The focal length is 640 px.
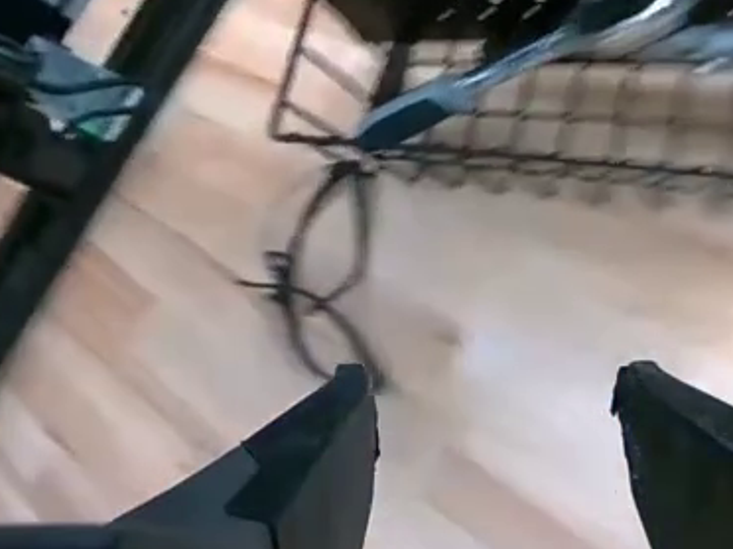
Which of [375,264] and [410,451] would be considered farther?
[375,264]

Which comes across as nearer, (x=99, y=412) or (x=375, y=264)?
(x=375, y=264)

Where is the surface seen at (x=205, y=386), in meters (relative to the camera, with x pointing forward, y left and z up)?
(0.426, 0.102, -0.073)

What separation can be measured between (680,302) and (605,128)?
0.10 m

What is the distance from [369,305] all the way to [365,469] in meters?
0.28

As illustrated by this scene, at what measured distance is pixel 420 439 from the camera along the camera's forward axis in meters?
0.34

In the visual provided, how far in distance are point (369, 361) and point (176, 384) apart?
5.90 inches

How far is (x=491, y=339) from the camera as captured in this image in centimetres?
33.1

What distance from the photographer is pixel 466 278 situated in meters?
0.35

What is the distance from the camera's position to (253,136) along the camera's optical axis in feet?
1.56

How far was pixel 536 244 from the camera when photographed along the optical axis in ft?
1.09

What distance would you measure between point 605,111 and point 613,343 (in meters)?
0.13

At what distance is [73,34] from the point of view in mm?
654

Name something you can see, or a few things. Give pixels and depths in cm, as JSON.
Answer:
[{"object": "chrome ratchet", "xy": [527, 52], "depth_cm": 29.1}]

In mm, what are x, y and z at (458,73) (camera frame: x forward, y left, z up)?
(319, -47, 102)

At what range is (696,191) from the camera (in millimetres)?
296

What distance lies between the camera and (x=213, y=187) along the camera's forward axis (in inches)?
18.92
